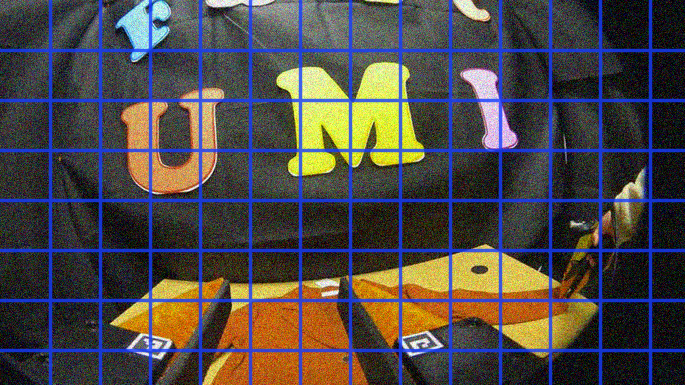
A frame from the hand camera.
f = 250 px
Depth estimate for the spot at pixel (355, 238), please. 64.2 cm.
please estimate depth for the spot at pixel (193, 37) 49.7 cm.
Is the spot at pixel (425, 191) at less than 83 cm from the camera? Yes.
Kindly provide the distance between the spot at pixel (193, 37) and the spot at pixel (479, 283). 111.6 cm.
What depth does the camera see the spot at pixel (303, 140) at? 56.6 cm.
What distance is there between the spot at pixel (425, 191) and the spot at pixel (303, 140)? 35.2 cm.
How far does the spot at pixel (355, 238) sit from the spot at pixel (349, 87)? 43.8 cm.
